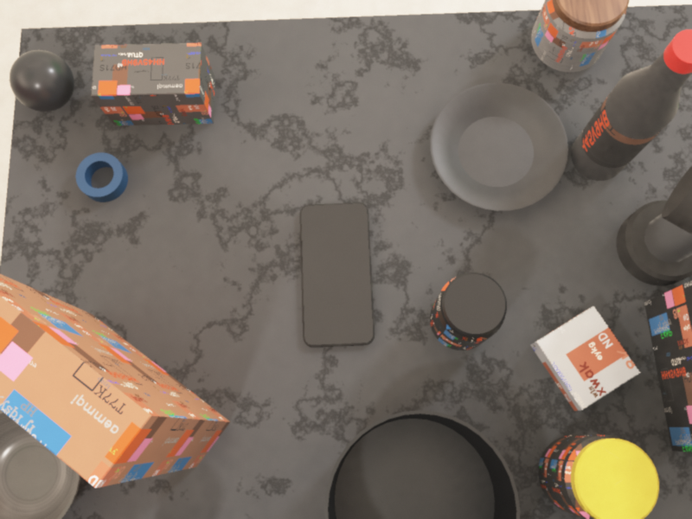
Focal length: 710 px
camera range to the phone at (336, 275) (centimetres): 76.0
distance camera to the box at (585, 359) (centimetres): 71.4
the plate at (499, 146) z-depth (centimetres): 79.5
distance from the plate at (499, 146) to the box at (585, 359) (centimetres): 25.0
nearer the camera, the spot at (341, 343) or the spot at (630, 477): spot at (630, 477)
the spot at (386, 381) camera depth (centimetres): 74.0
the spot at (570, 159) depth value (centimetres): 79.4
